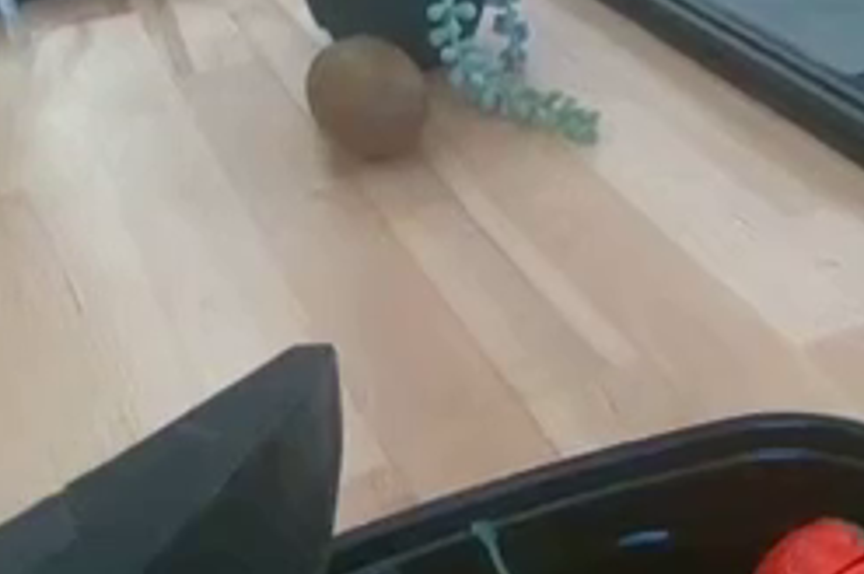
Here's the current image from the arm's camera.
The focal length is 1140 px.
| true width of the brown round fruit at (369, 85) | 54 millimetres |
| the brown round fruit at (369, 85) camera distance | 492 millimetres |
